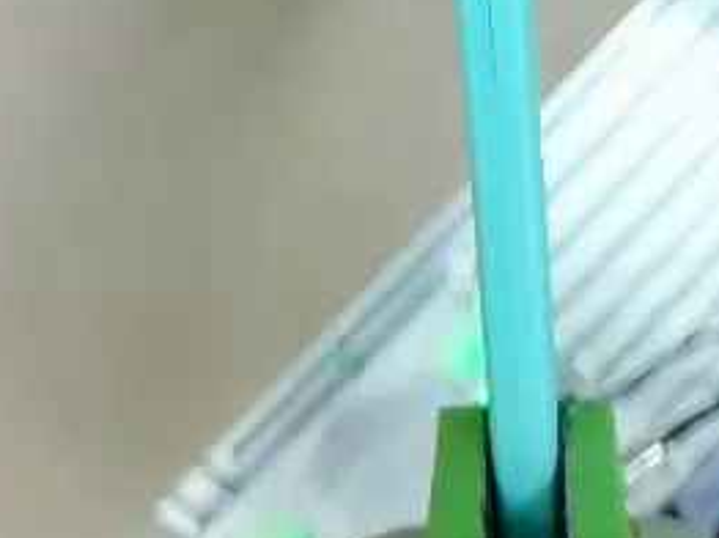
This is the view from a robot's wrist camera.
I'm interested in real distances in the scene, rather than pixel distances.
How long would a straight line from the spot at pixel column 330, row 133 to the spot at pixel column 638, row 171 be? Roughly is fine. Around 26 cm
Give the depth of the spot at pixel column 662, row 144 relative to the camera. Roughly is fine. Around 57 cm
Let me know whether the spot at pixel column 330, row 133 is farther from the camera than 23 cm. Yes
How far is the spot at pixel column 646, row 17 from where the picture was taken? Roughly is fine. Around 54 cm
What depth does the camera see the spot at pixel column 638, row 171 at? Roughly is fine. Around 57 cm
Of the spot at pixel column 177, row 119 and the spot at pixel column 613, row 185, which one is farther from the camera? The spot at pixel column 613, row 185
